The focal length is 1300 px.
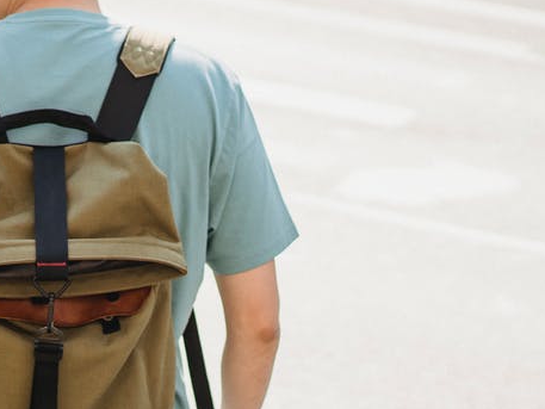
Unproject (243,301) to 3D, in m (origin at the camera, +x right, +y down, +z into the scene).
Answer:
(-0.05, 0.17, 2.30)

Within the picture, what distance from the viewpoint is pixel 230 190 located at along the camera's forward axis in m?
2.20

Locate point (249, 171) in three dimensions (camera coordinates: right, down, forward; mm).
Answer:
(-38, -56, 2191)

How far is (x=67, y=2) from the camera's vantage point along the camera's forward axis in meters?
2.08

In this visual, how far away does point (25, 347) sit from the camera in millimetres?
1806

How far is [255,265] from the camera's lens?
2264 millimetres

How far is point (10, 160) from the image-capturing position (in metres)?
1.83

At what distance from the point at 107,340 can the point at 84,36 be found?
499mm

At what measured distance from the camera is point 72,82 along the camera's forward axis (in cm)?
200

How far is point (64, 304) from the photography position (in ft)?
5.97

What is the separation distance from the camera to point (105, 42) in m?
2.04

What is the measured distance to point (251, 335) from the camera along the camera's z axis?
2313 millimetres

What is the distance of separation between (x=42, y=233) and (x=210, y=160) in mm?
425

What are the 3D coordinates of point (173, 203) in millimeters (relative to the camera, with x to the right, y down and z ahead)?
(-160, -2, 2114)
